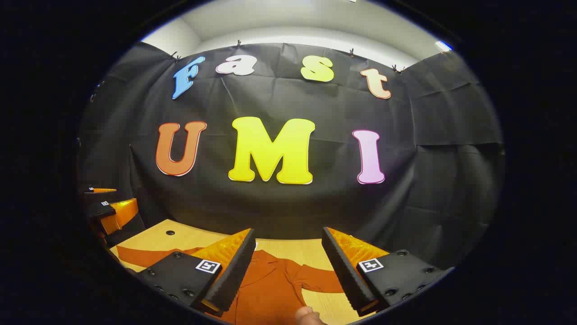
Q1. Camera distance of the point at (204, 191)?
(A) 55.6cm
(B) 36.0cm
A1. A

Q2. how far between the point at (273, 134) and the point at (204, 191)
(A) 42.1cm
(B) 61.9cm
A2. A

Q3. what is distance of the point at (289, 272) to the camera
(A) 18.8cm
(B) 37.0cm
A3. B

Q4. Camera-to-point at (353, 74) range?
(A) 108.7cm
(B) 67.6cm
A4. B

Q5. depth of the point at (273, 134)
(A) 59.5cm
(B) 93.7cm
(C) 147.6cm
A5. A

